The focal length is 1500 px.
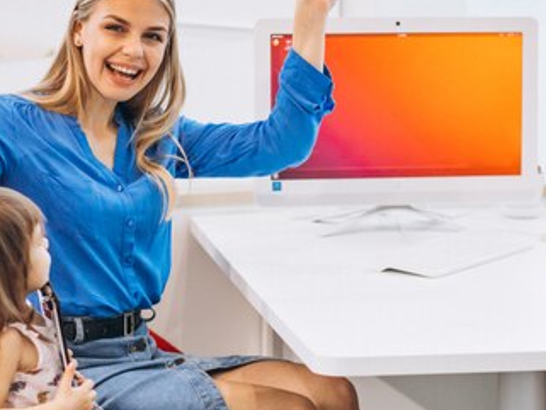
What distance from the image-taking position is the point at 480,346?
2.18m

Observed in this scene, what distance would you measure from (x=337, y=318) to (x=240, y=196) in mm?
905

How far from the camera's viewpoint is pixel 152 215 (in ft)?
8.43

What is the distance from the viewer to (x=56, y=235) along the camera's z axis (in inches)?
97.6

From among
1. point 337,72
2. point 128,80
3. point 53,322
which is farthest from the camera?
point 337,72

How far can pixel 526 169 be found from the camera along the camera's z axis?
9.95 ft

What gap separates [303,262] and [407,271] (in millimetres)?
203

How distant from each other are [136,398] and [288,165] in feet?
2.03

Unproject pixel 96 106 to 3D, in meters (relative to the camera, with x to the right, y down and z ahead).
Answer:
(-0.30, -0.17, 2.58)

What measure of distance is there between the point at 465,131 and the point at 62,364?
1.21m

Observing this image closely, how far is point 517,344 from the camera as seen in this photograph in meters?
2.19

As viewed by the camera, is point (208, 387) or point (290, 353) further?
point (290, 353)

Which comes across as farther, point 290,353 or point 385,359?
point 290,353

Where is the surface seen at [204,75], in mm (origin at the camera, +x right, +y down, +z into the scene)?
(-148, -282, 3277)

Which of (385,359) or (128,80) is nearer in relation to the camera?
(385,359)

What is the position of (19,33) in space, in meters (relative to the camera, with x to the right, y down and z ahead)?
(-0.94, -0.64, 5.63)

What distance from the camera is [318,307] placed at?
95.5 inches

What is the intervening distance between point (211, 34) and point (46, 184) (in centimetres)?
234

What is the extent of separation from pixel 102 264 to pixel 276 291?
29 centimetres

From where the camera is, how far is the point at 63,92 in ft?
8.36

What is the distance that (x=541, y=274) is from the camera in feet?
8.71

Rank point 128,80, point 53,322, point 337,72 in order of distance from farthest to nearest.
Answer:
1. point 337,72
2. point 128,80
3. point 53,322

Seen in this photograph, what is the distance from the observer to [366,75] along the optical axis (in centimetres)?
299
